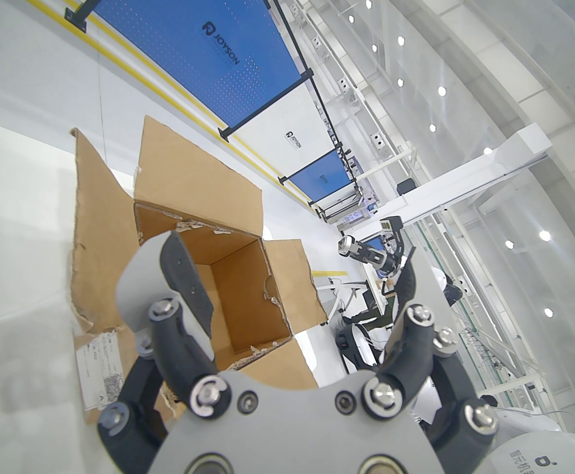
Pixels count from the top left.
What's the depth of point [84, 375] in this frame?
11.7 in
How far off is point [53, 88] from whoever took this picture?
42.4 in
What is the distance between the camera and point [496, 135]?
202.7 in
What's the additional depth of point [423, 74] compared with point [147, 6]?
189.7 in
quick check: point [238, 306] or the box seen at [200, 185] closer to cam?
the box seen at [200, 185]
distance camera point [284, 274]
22.4 in
What's the straight distance from point [496, 135] over to the box seen at [200, 185]?
292.6 in
